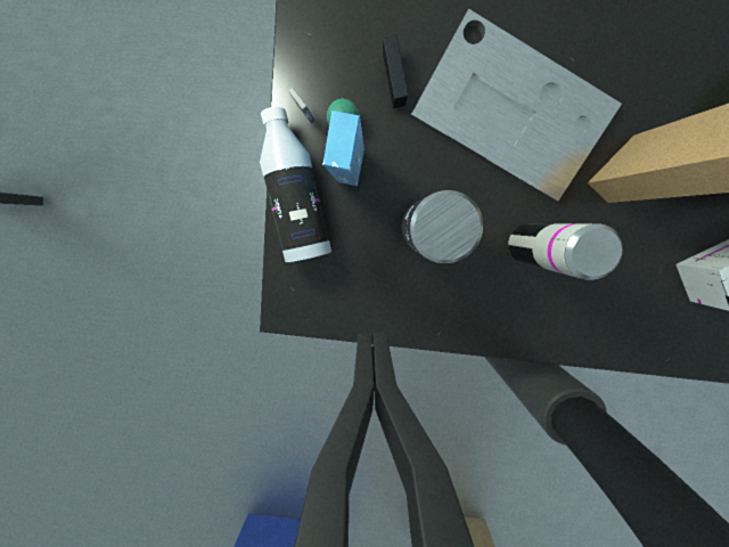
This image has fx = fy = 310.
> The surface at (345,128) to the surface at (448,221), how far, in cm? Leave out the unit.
13.3
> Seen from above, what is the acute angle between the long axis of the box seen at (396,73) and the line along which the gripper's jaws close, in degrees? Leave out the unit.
78
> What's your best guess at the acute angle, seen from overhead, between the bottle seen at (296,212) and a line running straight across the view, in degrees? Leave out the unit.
78
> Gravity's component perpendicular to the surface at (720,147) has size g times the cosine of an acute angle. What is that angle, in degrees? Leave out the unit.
90
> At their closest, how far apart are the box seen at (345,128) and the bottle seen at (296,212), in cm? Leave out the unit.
2.6
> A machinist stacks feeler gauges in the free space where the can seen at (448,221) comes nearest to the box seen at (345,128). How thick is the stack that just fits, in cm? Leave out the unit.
7.4
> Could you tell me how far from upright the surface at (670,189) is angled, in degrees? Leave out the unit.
0
